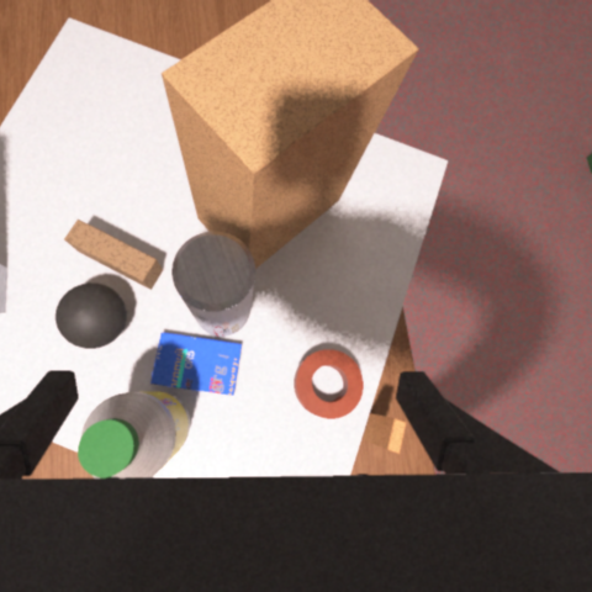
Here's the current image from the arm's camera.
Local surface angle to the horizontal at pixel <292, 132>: 2°
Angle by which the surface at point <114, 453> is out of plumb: 90°
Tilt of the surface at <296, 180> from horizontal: 90°
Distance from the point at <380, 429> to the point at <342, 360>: 0.065 metres
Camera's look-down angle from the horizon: 75°
